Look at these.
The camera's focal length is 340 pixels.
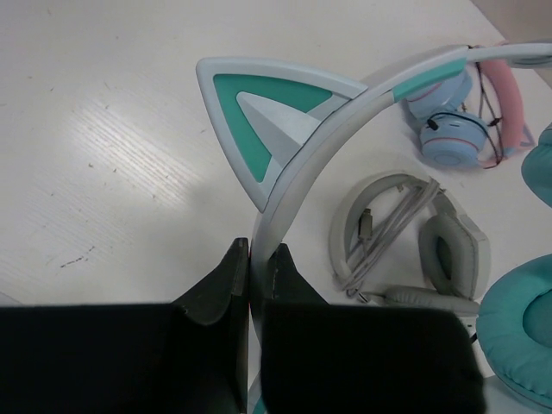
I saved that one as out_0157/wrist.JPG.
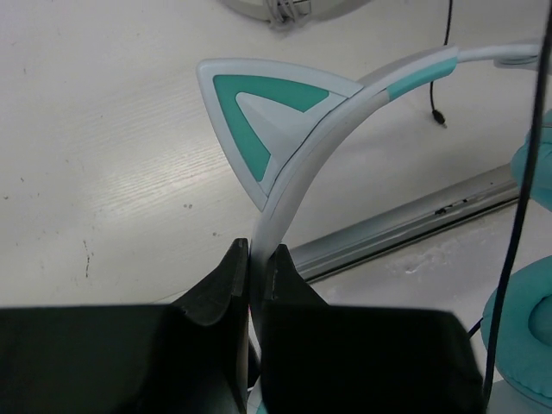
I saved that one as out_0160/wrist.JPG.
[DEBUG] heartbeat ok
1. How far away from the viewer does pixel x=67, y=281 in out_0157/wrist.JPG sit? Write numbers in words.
Thirty-seven centimetres
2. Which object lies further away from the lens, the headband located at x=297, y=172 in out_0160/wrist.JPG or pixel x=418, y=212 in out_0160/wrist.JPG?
Pixel x=418, y=212 in out_0160/wrist.JPG
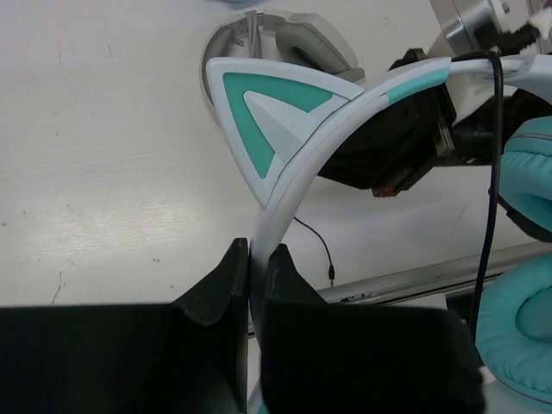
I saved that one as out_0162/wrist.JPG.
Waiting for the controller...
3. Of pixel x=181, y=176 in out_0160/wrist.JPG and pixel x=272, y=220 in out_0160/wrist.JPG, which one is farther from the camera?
Pixel x=181, y=176 in out_0160/wrist.JPG
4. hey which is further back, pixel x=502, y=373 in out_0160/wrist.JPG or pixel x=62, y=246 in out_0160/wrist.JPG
Pixel x=62, y=246 in out_0160/wrist.JPG
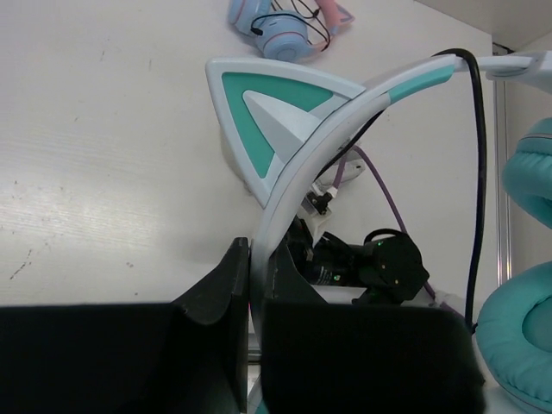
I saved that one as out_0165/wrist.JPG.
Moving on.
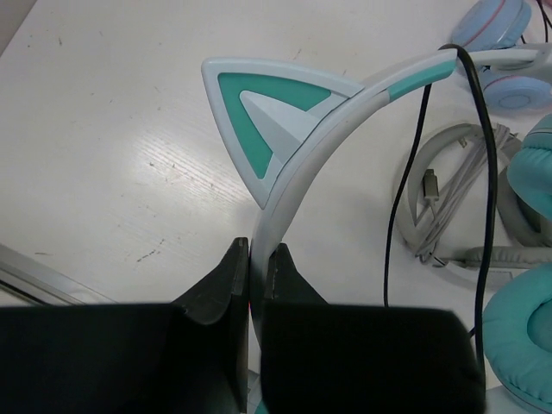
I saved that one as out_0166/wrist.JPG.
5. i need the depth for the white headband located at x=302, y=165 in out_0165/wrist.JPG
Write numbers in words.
Eleven centimetres
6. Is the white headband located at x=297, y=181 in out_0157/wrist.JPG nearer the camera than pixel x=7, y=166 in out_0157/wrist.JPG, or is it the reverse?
The white headband located at x=297, y=181 in out_0157/wrist.JPG
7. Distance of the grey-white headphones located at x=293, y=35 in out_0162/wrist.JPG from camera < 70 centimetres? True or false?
True
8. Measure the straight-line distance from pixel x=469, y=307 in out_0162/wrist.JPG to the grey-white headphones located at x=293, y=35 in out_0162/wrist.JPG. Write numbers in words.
Forty-eight centimetres
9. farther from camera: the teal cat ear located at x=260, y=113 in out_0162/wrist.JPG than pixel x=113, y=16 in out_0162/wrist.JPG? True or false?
False
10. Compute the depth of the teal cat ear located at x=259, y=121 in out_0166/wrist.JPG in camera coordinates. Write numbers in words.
Eleven centimetres
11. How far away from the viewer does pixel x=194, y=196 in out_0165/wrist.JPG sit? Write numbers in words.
Fifty centimetres
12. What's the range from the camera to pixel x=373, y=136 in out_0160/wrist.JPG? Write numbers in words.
Thirty-six centimetres
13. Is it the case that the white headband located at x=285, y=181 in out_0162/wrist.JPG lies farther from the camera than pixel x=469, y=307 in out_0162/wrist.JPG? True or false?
False
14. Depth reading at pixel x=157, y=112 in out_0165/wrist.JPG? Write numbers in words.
Fifty centimetres
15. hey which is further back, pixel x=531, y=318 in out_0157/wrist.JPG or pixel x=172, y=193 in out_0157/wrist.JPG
Pixel x=172, y=193 in out_0157/wrist.JPG
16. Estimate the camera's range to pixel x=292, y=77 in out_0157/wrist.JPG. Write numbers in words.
Eleven centimetres
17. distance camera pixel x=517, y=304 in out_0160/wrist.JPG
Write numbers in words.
Seventeen centimetres
